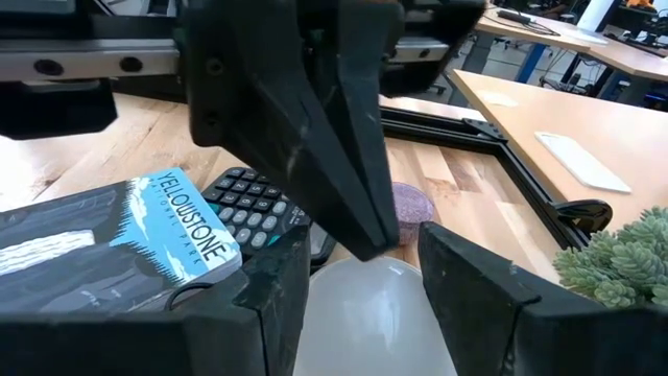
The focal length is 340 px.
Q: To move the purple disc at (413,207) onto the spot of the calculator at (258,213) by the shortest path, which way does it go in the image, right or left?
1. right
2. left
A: 2
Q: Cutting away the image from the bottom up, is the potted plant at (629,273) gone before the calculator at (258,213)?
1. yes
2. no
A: 1
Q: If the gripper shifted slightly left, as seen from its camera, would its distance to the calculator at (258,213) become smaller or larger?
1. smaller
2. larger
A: 1
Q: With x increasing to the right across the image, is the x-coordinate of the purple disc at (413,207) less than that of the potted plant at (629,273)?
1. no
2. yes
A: 2
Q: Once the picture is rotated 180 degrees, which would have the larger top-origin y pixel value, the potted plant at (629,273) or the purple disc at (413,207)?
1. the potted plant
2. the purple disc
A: 2
